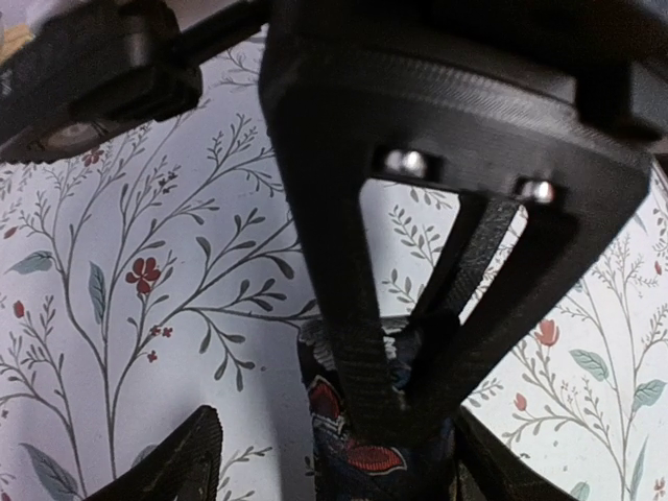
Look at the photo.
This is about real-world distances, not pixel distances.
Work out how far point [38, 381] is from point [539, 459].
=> about 19.4 cm
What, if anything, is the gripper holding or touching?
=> A dark object with a red-accented pattern
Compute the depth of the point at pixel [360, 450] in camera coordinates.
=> about 8.2 cm
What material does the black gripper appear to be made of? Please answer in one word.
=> Plastic
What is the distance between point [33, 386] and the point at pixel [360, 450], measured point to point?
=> about 12.8 cm
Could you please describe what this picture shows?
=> The picture shows a black robotic gripper at a dark object with a colourful pattern, above a pale surface decorated with branches, leaves and red flowers.
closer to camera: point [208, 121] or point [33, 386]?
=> point [33, 386]
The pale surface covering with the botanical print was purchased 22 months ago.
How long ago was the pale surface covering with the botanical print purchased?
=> It was purchased 22 months ago.
